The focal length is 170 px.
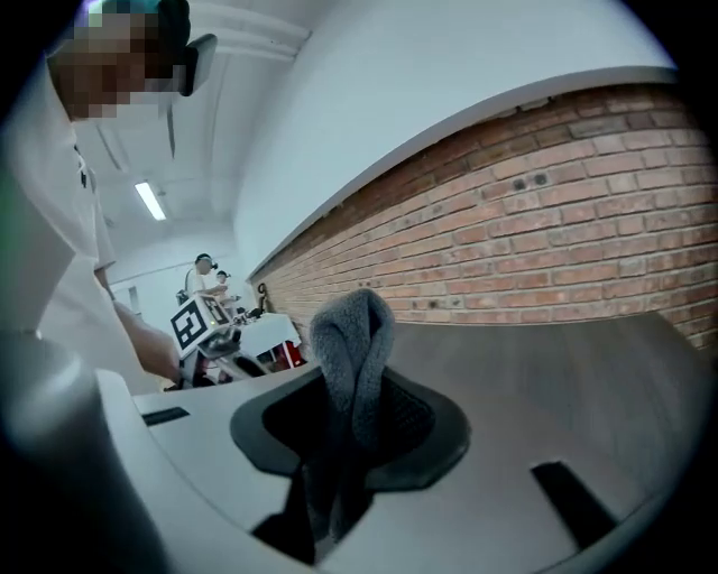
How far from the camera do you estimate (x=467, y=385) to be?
0.32 m

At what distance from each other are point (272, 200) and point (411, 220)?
124.3cm

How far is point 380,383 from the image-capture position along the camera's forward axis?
8.4cm

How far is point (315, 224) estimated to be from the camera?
1156 mm

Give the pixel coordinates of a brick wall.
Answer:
(540,225)

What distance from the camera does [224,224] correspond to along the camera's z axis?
3004mm

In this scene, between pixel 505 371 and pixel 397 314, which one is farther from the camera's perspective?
pixel 397 314

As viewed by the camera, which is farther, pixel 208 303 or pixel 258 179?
pixel 258 179

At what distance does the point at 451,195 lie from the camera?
52.6 cm

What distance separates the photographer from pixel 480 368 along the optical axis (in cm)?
35.6

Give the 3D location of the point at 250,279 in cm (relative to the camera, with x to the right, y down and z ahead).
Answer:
(-220.0, -6.8, 315.5)

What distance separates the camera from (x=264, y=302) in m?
2.76

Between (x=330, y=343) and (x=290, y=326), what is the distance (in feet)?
6.42

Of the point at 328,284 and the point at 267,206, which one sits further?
the point at 267,206

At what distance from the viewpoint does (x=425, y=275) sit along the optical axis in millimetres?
677

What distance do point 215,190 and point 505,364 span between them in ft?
12.49

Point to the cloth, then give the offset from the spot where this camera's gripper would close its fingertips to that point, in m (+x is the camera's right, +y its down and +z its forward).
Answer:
(350,358), offset (0.003, -0.013, -0.021)

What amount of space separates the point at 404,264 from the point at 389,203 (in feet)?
0.92

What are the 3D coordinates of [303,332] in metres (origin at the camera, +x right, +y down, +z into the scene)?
(-0.602, 0.548, 1.792)
